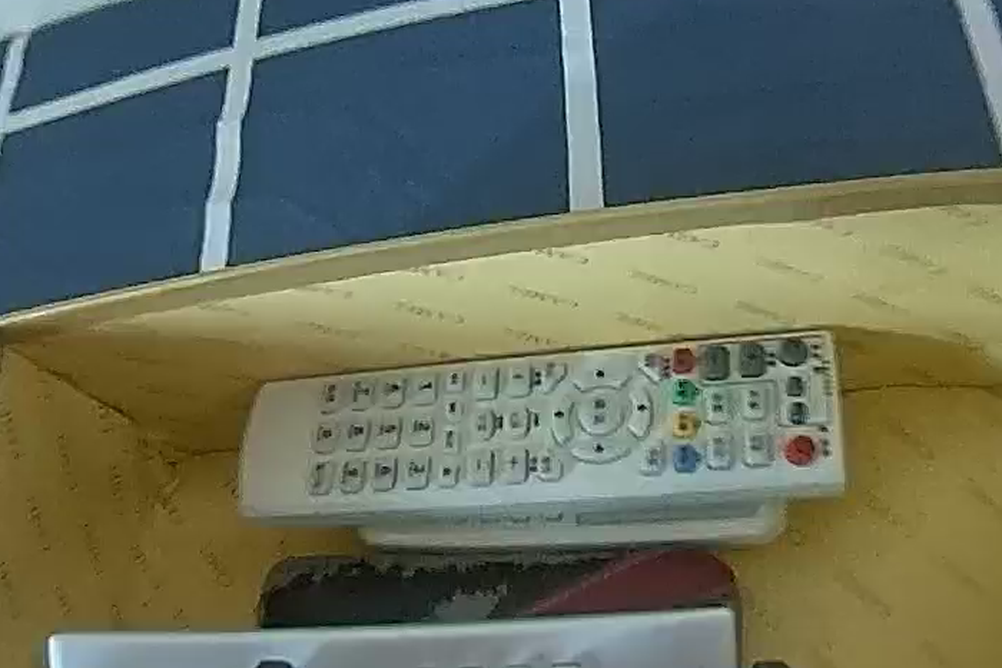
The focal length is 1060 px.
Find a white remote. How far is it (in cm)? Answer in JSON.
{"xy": [682, 439], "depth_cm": 28.1}
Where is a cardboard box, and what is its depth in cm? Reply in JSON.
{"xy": [992, 575], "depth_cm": 28.4}
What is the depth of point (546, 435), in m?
0.293
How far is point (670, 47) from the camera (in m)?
0.386
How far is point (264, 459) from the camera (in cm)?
31.5
